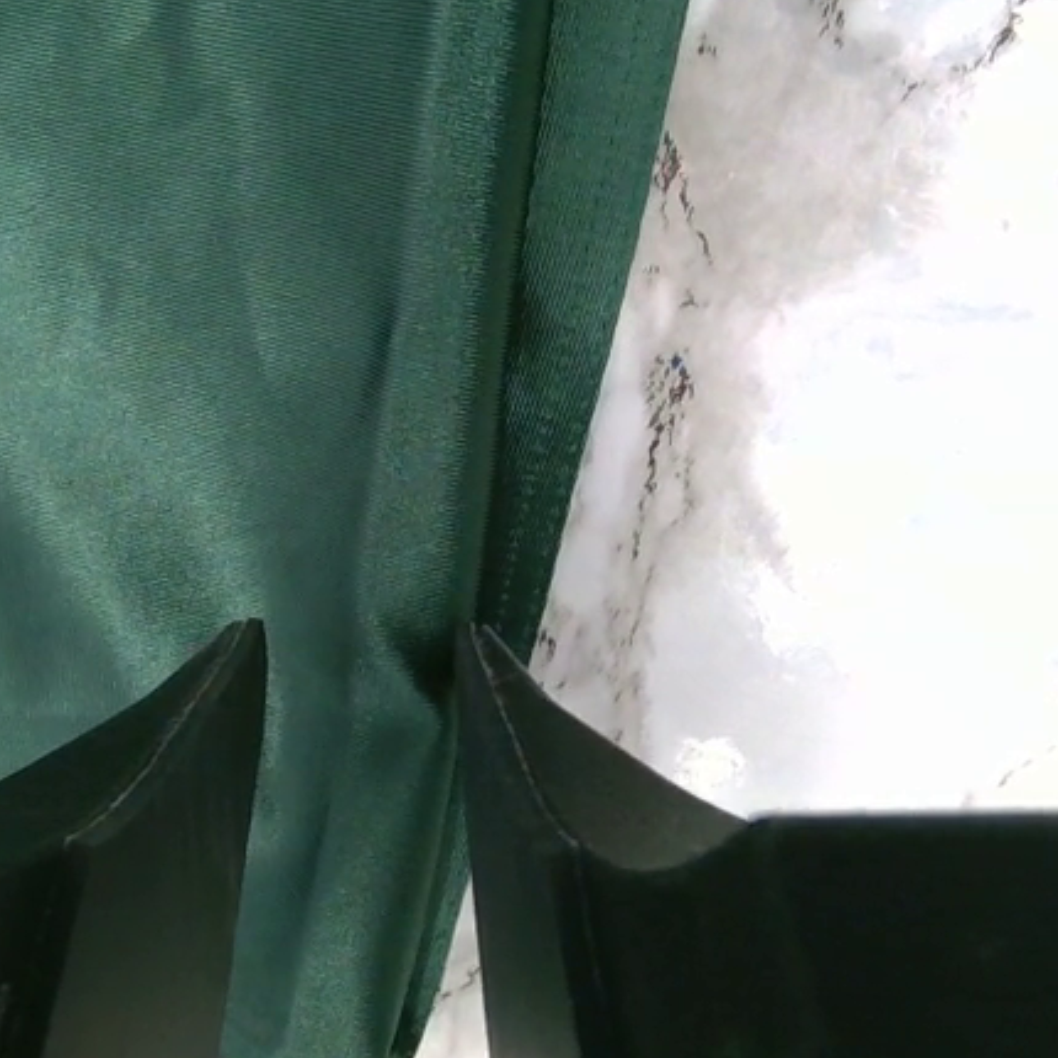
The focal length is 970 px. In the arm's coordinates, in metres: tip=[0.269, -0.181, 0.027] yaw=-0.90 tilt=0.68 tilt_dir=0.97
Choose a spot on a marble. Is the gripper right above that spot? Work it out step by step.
Marble: at (872, 557)
Where the gripper would land: (363, 642)
Gap right in the picture ≈ 0.075 m
Gap up in the picture ≈ 0.016 m
Picture right, in the arm's axes = (cos(yaw), sin(yaw)) = (cos(-0.90), sin(-0.90)) = (0.622, -0.783)
Picture up, in the arm's axes = (-sin(yaw), cos(yaw)) = (0.783, 0.622)
Move = gap right · picture right + gap up · picture up = 0.075 · (0.622, -0.783) + 0.016 · (0.783, 0.622) = (0.059, -0.049) m
Goal = tip + move = (0.269, -0.181) + (0.059, -0.049) = (0.328, -0.230) m
Distance to move = √(0.059² + (-0.049)²) = 0.077 m
Lined up (within 0.02 m)? 0.077 ≥ 0.02, so no
